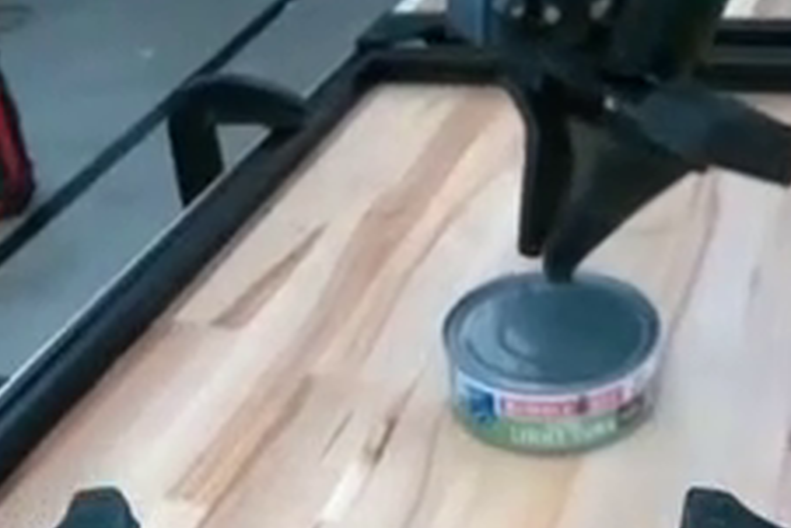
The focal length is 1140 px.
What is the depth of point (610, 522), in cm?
40.8
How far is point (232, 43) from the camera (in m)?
3.425
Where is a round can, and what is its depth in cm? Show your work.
Location: (551, 340)
Edge pixels: (449, 363), (659, 363)
Apparent span = 659 - 449 = 210 px
Real span ≈ 8.2 cm
Depth = focal length · real span / apparent span = 1140 · 8.2 / 210 = 44.5 cm
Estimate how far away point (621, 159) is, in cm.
45.8
